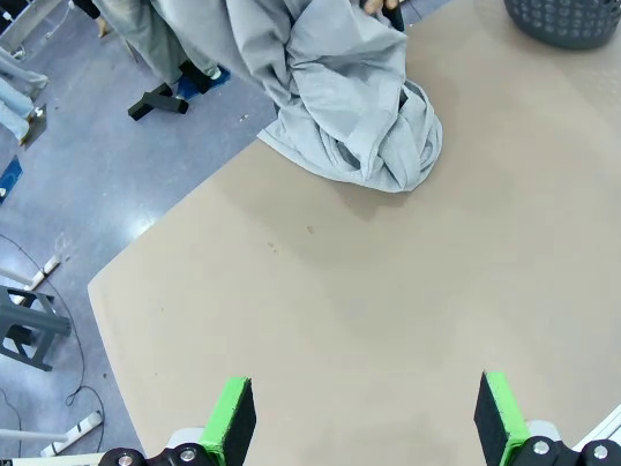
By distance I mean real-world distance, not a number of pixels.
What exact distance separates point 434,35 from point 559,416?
55.2cm

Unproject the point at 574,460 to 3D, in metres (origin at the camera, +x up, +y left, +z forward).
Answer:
(-0.053, -0.064, 0.074)

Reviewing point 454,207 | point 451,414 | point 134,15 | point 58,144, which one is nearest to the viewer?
point 451,414

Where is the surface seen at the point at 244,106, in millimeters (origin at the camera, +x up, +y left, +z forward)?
(594, 307, 1880)

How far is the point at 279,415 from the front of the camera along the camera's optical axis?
18.00 inches

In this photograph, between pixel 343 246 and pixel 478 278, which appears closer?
pixel 478 278

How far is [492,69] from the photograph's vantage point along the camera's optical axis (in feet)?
1.728

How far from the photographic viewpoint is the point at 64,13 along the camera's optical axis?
11.378 feet

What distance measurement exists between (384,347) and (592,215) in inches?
11.50

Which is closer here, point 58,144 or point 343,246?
point 343,246

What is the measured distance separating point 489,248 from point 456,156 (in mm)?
128

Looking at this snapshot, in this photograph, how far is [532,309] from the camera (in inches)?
15.90

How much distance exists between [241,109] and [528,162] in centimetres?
160.6

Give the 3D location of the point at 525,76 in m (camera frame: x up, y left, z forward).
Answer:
(0.220, -0.302, 0.504)

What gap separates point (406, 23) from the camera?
68.99 inches

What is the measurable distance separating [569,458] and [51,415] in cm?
223.1

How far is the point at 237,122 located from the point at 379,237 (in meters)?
1.511

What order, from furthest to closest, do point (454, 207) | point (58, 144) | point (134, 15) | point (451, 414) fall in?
point (58, 144)
point (134, 15)
point (454, 207)
point (451, 414)

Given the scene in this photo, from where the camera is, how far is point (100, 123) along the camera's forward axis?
227.3 cm

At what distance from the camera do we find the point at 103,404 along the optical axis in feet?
5.136

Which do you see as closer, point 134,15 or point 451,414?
point 451,414

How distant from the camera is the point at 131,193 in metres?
1.942

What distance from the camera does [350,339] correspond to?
0.464 metres
